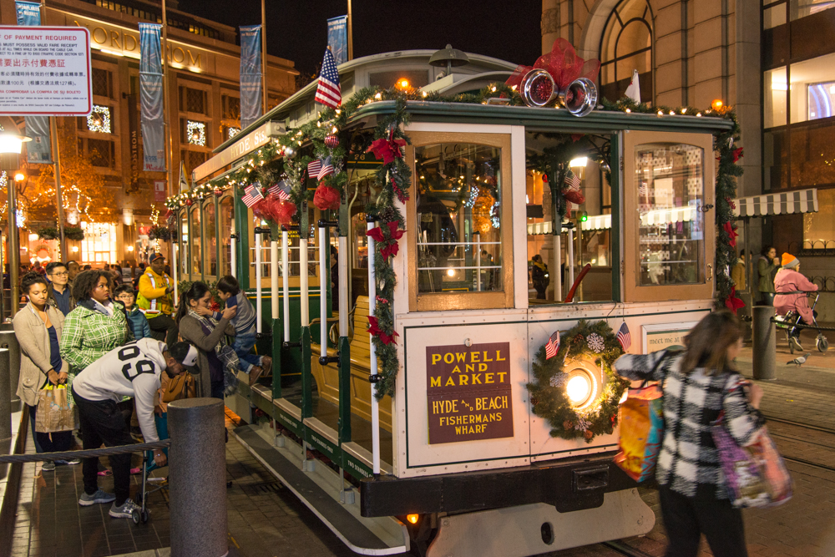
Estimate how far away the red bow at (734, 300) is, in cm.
510.2
